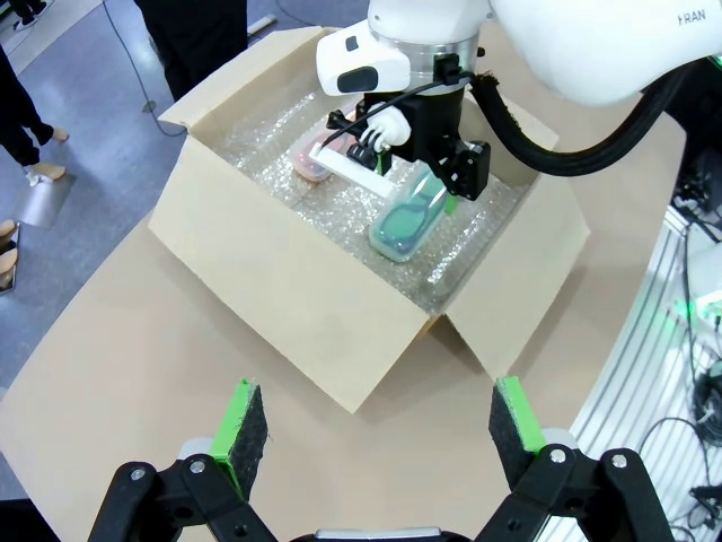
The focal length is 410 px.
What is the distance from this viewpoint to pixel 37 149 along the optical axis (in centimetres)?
143.7

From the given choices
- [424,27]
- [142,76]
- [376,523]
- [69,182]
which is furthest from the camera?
[142,76]

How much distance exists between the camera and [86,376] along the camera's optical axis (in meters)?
0.424

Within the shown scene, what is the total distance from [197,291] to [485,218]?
14.42 inches

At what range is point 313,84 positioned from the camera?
555 millimetres

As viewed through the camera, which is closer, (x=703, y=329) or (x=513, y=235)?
(x=513, y=235)

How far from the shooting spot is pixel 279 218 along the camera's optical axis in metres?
0.400

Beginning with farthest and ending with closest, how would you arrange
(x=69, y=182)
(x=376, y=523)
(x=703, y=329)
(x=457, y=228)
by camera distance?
(x=69, y=182)
(x=703, y=329)
(x=457, y=228)
(x=376, y=523)

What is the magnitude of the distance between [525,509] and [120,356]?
0.493 metres

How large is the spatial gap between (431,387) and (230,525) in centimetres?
38.7

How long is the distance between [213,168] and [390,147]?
204mm

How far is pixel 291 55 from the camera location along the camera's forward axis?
502 mm

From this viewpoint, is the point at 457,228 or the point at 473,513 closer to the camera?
the point at 473,513

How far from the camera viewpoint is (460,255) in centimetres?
47.2

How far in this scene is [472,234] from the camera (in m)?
0.485

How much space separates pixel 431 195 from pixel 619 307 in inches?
11.76

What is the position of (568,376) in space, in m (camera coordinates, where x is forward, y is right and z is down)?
(0.444, 0.252, 0.120)

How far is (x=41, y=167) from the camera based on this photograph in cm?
144.2

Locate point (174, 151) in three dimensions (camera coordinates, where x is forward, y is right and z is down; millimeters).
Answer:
(1594, -809, -544)

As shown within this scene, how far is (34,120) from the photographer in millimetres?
1408

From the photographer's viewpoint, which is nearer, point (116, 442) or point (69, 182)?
point (116, 442)

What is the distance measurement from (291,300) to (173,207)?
193 millimetres

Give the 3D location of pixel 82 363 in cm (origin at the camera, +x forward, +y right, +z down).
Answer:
(43.0, -35.4, 10.9)
